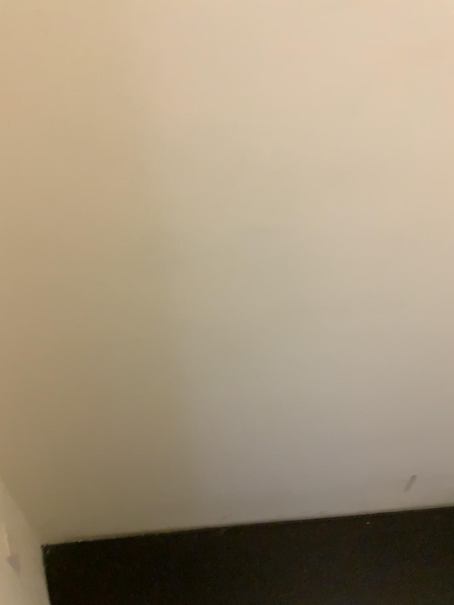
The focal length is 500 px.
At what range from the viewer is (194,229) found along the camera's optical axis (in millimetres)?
865

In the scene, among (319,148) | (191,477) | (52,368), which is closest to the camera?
(319,148)

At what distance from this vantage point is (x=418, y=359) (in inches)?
43.7

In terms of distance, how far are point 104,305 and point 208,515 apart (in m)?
0.83

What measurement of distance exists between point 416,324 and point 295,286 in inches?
11.2

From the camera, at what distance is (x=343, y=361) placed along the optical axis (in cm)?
110

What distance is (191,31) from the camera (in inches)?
26.5

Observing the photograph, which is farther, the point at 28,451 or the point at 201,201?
the point at 28,451

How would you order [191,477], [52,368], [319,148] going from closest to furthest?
[319,148]
[52,368]
[191,477]

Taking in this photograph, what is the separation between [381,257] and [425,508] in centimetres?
97

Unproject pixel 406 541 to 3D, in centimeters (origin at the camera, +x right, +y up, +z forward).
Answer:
(52, -71, 144)

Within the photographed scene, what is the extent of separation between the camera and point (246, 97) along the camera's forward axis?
0.73 meters

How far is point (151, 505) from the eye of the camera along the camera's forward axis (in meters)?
1.42

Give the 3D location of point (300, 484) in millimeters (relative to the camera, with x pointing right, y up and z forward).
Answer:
(207, -526, 1400)

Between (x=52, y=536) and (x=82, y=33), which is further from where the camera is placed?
(x=52, y=536)

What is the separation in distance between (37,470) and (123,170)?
854mm

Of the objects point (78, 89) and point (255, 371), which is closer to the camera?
point (78, 89)

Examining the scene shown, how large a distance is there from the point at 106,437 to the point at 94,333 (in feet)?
1.11

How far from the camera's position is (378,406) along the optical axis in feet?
3.97

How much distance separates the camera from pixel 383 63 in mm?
713

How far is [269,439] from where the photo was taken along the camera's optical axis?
1.26 m

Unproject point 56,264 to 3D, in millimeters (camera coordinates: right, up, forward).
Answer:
(-300, 56, 891)

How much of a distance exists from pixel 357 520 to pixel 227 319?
891 mm
